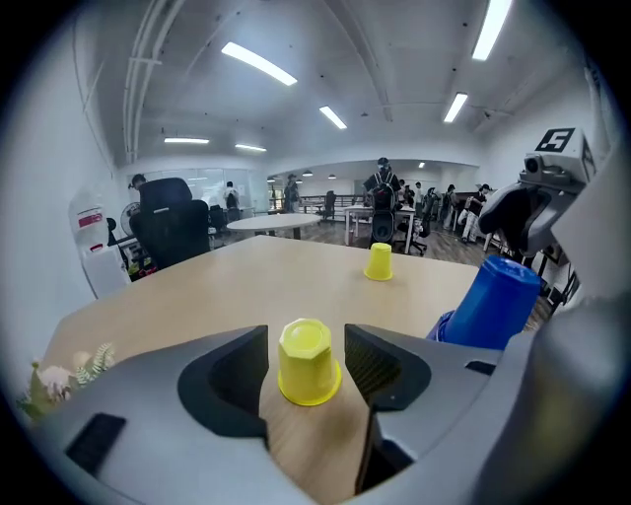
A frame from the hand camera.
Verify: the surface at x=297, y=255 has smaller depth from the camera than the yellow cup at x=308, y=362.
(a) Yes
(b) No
(b) No
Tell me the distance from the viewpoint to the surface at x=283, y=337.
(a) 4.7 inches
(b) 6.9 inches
(a) 4.7 inches
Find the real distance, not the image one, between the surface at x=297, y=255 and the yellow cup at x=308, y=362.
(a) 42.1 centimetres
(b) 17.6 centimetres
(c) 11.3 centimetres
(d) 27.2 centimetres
(a) 42.1 centimetres
